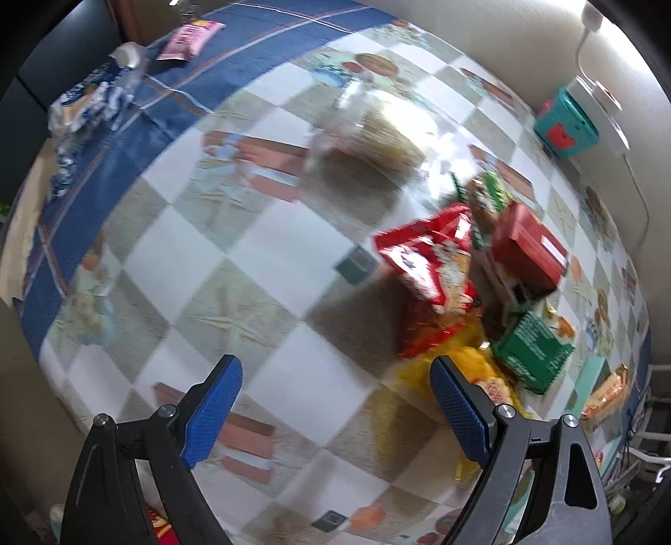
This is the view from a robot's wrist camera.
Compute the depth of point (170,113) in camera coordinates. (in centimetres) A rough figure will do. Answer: 17
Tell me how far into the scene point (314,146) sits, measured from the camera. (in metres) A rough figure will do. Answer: 0.18
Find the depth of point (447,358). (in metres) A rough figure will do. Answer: 0.10
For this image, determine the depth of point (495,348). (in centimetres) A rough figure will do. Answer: 15
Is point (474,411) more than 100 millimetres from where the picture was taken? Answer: no
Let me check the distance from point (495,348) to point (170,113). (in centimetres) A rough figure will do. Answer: 34
